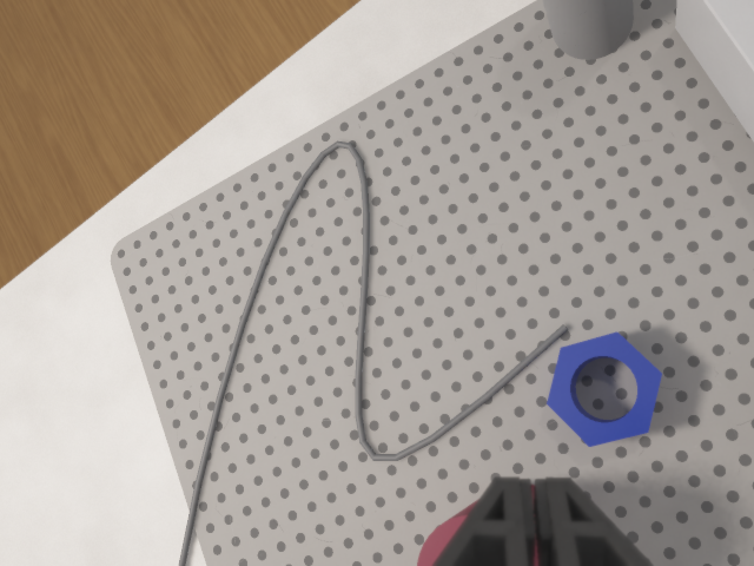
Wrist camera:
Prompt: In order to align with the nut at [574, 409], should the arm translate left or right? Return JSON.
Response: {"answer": "right"}

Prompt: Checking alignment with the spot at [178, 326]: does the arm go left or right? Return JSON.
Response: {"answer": "left"}

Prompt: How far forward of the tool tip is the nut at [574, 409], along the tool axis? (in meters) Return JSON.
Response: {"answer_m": 0.116}

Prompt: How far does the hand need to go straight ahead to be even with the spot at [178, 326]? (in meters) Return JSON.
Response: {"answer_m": 0.190}

